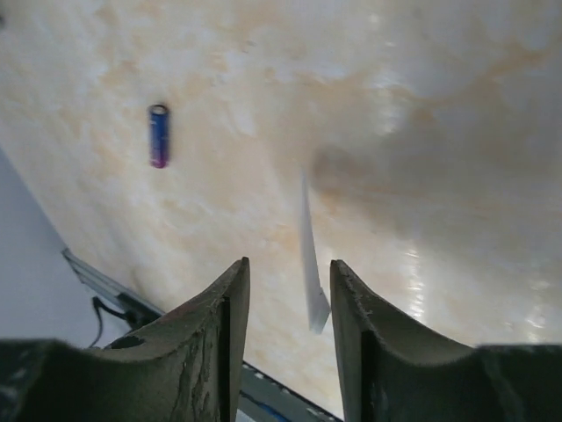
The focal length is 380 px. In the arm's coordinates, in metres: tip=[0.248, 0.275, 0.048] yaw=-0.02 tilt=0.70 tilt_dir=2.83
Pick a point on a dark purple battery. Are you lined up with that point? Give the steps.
Dark purple battery: pixel (158, 110)
Going straight down, the gripper lands at: (341, 219)
Offset right in the picture ~ -0.118 m
Offset up in the picture ~ 0.021 m
Picture right, in the arm's axes = (cos(yaw), sin(yaw)) = (cos(-0.02), sin(-0.02)) = (1.000, -0.020)
Picture up, in the arm's axes = (-sin(yaw), cos(yaw)) = (0.020, 1.000)
Move = offset right * picture right + offset up * picture up = -0.118 * (1.000, -0.020) + 0.021 * (0.020, 1.000) = (-0.118, 0.023) m
Goal = tip + move = (0.248, 0.275) + (-0.118, 0.023) = (0.130, 0.298) m
Distance to move = sqrt((-0.118)**2 + 0.023**2) = 0.120 m
Lined up (within 0.02 m)? 0.120 >= 0.02, so no
